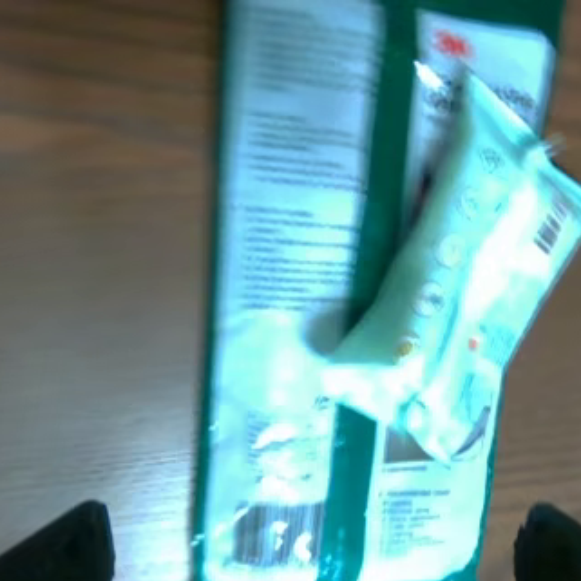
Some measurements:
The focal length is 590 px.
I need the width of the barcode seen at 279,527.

0.036 meters

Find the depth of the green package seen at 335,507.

0.249 meters

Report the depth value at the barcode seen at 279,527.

0.244 meters

